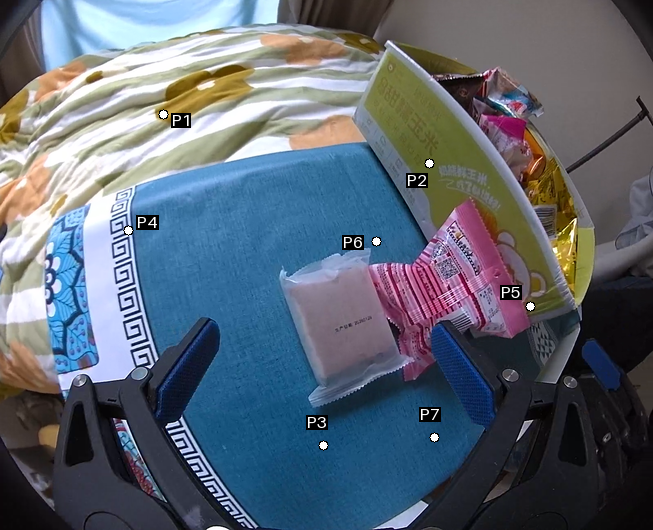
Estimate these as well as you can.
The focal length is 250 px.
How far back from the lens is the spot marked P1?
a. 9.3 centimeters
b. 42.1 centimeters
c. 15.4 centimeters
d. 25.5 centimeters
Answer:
b. 42.1 centimeters
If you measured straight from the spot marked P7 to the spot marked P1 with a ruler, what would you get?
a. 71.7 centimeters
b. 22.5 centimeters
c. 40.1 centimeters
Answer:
a. 71.7 centimeters
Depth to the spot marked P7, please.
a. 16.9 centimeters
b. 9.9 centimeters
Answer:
a. 16.9 centimeters
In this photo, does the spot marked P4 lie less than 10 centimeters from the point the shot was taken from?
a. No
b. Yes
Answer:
a. No
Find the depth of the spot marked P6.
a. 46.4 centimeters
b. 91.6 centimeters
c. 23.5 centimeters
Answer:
c. 23.5 centimeters
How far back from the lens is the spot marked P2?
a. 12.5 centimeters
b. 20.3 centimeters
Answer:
b. 20.3 centimeters
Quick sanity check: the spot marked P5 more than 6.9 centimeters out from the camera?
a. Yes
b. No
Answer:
a. Yes
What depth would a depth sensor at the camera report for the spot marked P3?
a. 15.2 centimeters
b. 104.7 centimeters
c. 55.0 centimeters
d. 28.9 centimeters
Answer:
a. 15.2 centimeters
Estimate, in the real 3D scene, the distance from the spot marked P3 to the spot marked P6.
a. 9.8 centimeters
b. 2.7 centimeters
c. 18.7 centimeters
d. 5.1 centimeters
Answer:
c. 18.7 centimeters
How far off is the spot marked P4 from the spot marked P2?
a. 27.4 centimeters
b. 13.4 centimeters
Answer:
a. 27.4 centimeters
